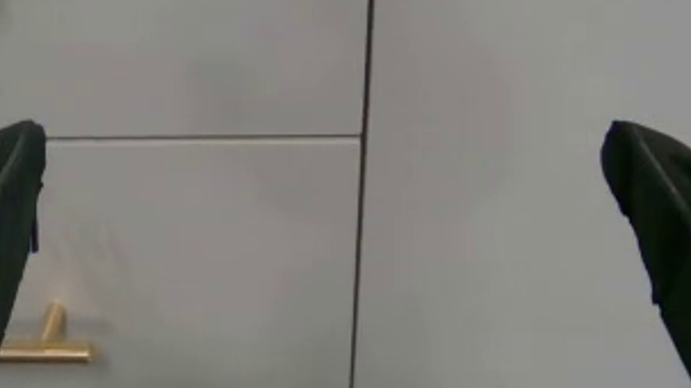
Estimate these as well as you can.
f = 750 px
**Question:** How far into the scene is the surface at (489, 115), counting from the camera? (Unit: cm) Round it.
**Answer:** 29 centimetres

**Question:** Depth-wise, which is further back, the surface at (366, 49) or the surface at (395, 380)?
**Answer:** the surface at (395, 380)

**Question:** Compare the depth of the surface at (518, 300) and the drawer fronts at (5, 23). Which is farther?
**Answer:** the surface at (518, 300)

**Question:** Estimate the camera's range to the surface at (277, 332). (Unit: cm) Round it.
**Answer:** 37 centimetres

